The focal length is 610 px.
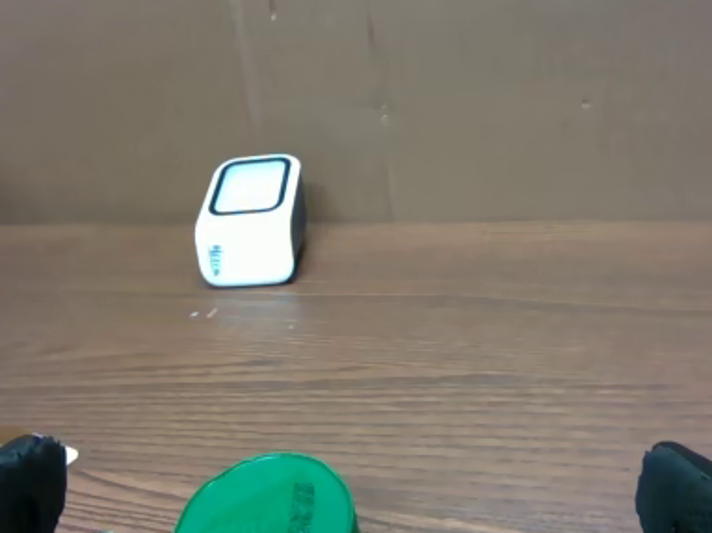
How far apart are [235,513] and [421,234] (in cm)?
41.9

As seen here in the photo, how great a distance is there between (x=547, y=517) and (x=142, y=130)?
593 mm

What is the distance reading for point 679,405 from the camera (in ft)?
1.17

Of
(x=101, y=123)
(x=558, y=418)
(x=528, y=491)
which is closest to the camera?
(x=528, y=491)

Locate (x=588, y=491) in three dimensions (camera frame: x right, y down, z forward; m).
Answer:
(0.119, 0.115, 0.310)

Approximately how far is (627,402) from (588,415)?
0.03 metres

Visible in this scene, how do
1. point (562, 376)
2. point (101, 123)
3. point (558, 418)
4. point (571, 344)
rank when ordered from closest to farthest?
1. point (558, 418)
2. point (562, 376)
3. point (571, 344)
4. point (101, 123)

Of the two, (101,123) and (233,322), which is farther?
(101,123)

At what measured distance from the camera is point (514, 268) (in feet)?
1.73

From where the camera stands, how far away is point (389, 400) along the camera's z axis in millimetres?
392

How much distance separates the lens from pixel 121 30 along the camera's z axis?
0.64 m

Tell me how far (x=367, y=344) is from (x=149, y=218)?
41.5cm

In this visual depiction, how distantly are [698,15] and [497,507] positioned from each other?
1.409 ft

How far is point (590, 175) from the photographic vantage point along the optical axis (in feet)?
1.87

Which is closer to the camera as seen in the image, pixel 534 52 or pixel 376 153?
pixel 534 52

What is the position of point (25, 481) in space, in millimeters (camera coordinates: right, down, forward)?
(-47, 31, 86)

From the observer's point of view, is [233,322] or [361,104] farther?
[361,104]

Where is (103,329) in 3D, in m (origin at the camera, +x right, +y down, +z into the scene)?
(-0.218, 0.054, 0.519)

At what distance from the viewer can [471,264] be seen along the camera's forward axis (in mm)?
543

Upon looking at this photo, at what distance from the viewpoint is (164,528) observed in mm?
322

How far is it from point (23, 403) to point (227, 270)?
19.2 centimetres

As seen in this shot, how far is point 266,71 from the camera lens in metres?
0.62

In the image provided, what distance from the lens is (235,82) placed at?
2.072 feet
